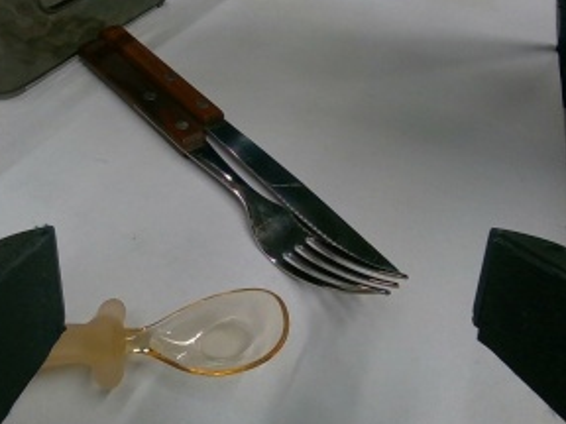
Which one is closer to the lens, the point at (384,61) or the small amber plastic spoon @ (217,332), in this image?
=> The small amber plastic spoon @ (217,332) is closer to the camera.
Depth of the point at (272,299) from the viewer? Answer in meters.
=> I'd estimate 0.154 meters.
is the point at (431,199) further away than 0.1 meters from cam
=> Yes.
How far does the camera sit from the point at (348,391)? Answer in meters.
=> Looks like 0.139 meters.
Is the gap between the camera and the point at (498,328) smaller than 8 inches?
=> Yes.
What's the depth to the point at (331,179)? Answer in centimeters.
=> The camera is 20.3 centimeters from the point at (331,179).
